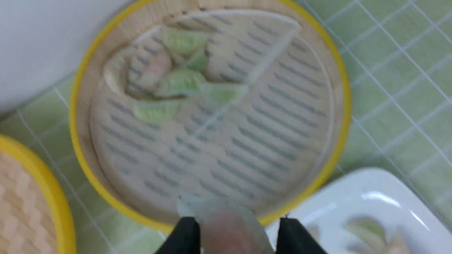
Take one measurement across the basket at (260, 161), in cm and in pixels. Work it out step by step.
Actual size ≈ 25.6 cm
Edge pixels: (69, 112), (350, 112)
Size in pixels = 350 - 69 = 281 px
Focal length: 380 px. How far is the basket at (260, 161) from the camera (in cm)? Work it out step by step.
Depth = focal length · actual size / size in pixels = 380 · 25.6 / 281 = 34.6 cm
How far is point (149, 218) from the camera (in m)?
0.34
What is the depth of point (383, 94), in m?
0.42
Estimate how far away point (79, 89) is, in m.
0.36
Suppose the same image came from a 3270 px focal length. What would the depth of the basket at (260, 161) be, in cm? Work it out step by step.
Depth = focal length · actual size / size in pixels = 3270 · 25.6 / 281 = 297.9 cm
